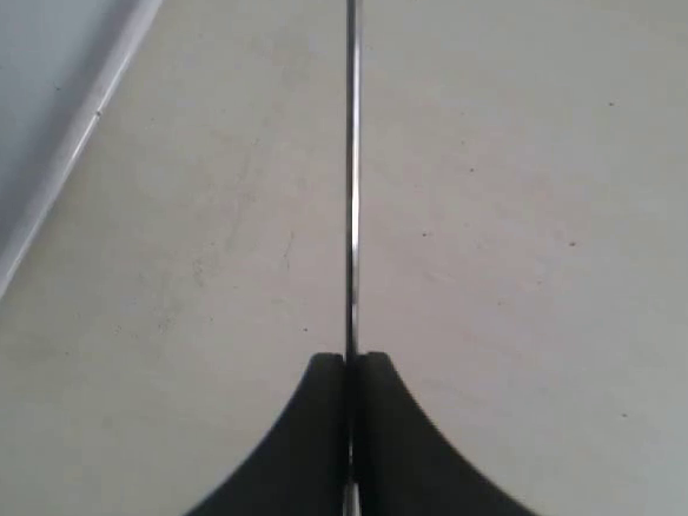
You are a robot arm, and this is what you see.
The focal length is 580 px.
The camera depth at the spot at pixel x=613, y=450 is 0.194 m.
Relative to the camera, the spot at pixel x=574, y=363 sits at a depth of 0.196 m.
The spot at pixel x=164, y=159 has a depth from the camera of 0.204 m.
From where the picture was taken, the spot at pixel x=191, y=251 is about 0.202 m away.
From the viewpoint of this photo, the spot at pixel x=683, y=19 is 0.199 m away.
The camera depth at the spot at pixel x=617, y=246 is 0.197 m.
Relative to the camera, the spot at pixel x=63, y=394 sits at a depth of 0.202 m.
